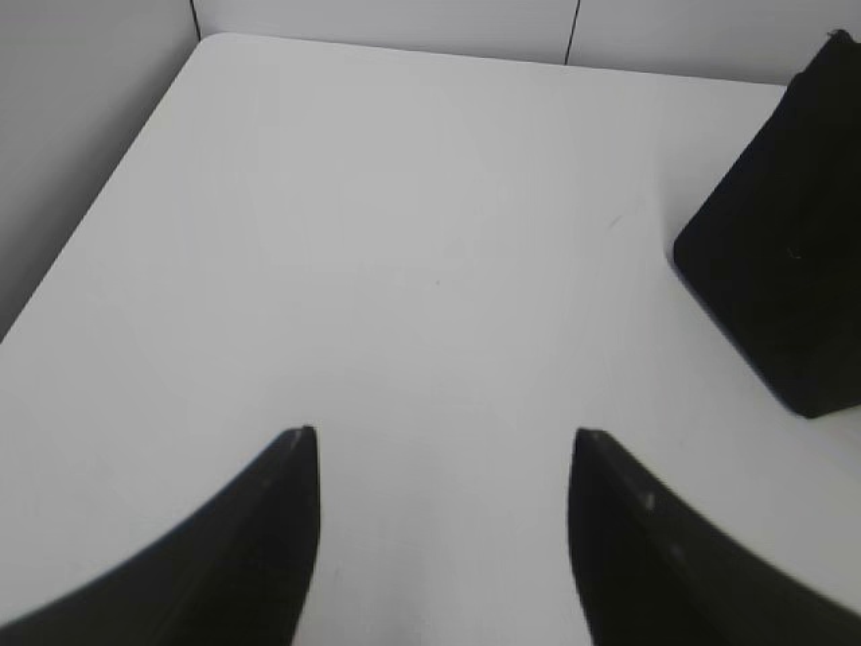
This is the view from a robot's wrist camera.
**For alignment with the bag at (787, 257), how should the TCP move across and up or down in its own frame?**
Right 20.8 cm, down 4.5 cm.

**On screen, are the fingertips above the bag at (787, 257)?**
No.

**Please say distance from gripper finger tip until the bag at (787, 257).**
Roughly 35.1 cm.

